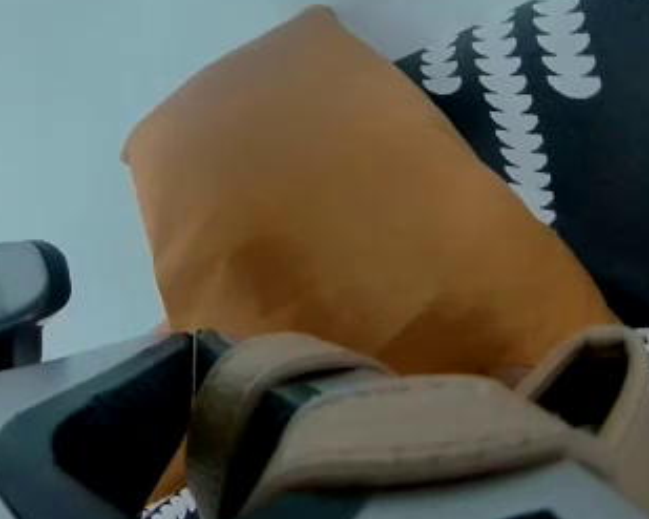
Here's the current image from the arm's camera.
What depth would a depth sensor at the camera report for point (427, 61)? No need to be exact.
Estimated at 360 millimetres.

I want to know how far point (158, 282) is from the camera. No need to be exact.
Maybe 308 millimetres.

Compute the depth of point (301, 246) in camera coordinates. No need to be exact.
262 millimetres from the camera.

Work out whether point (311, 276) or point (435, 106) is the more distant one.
It's point (435, 106).

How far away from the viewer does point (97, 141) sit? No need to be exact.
I'd say 1021 millimetres.

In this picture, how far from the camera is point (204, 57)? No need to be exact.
Somewhere near 645 millimetres.

